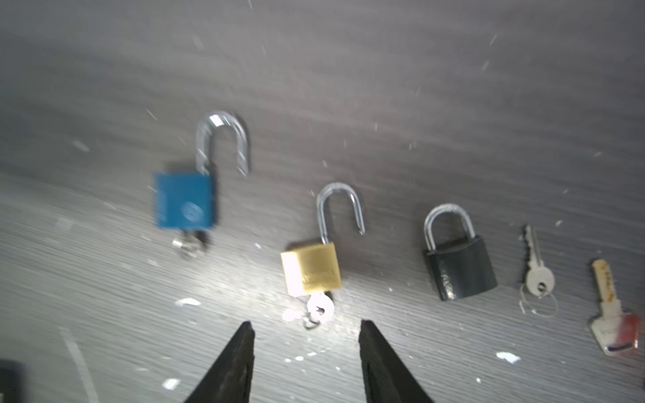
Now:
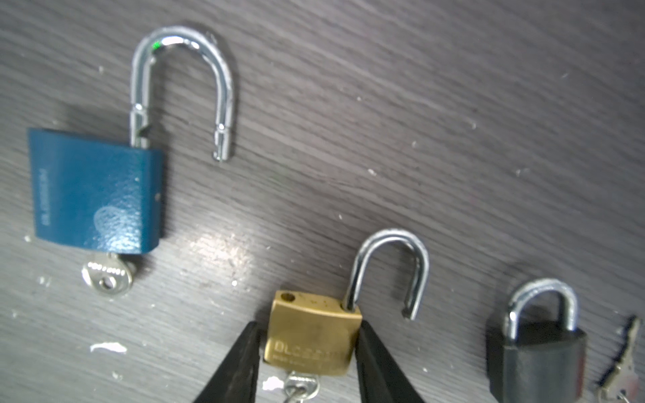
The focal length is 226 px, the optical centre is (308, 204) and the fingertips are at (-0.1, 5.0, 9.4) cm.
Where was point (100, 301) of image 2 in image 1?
[183, 271]
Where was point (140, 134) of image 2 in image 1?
[202, 165]
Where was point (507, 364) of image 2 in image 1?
[434, 267]
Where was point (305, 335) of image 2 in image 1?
[302, 266]
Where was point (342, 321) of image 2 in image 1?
[323, 250]
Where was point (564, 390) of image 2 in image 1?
[481, 280]
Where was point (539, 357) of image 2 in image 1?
[452, 256]
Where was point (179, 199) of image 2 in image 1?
[223, 199]
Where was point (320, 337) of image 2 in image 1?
[314, 264]
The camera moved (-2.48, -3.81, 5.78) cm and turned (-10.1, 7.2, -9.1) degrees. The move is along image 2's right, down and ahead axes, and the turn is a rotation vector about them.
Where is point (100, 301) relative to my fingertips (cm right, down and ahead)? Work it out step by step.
In image 1: (183, 271)
Lens distortion: small
Without the rotation = (183, 271) rotated by (10.1, -7.2, 9.1) degrees = (141, 210)
Disparity in y = 210 - 301 = -91 px
Pixels from centre = 210 - 204 = 6 px
Depth = (focal length * move down - pixels from centre * move ahead) / disparity = (226 * (-3.81) - 6 * 5.78) / (-91) = (-861.06 - 34.68) / (-91) = -895.74 / (-91) = 9.8 cm
Right of the camera: about -9.0 cm
Down from the camera: about 4.0 cm
From the fingertips = (right, down, depth) - fingertips = (-9.0, 4.0, 9.8) - (-0.1, 5.0, 9.4) = (-8.9, -1.0, 0.4) cm
Would closing now pinch that exact spot? no
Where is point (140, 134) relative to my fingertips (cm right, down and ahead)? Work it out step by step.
In image 1: (202, 165)
Lens distortion: small
Without the rotation = (202, 165) rotated by (10.1, -7.2, 9.1) degrees = (170, 97)
Disparity in y = 97 - 134 = -37 px
Pixels from centre = 97 - 204 = -107 px
Depth = (focal length * move down - pixels from centre * move ahead) / disparity = (226 * (-3.81) - (-107) * 5.78) / (-37) = (-861.06 - (-618.46)) / (-37) = -242.6 / (-37) = 6.6 cm
Right of the camera = (x - centre x) * depth / focal length = (140 - 308) * 6.6 / 226 = -4.9 cm
Down from the camera = (y - centre y) * depth / focal length = (134 - 204) * 6.6 / 226 = -2.0 cm
From the fingertips = (right, down, depth) - fingertips = (-4.9, -2.0, 6.6) - (-0.1, 5.0, 9.4) = (-4.8, -7.0, -2.8) cm
Would closing now pinch that exact spot? no
